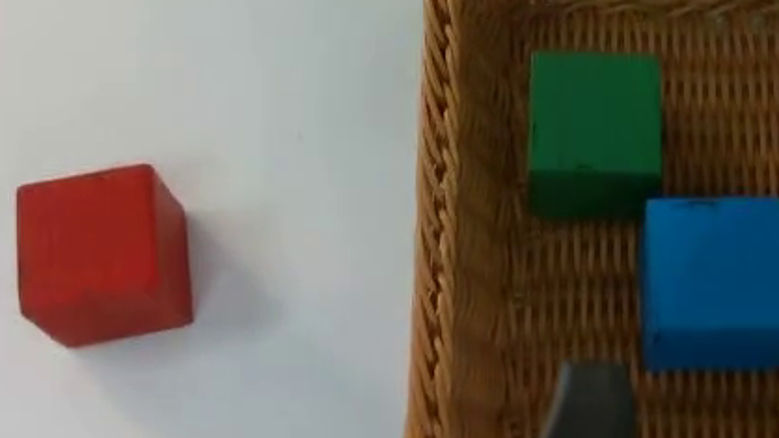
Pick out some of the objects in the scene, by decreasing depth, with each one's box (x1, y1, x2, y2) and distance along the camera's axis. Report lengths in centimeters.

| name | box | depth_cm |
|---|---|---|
| green cube | [527, 52, 662, 220] | 41.8 |
| red cube | [17, 164, 194, 347] | 40.5 |

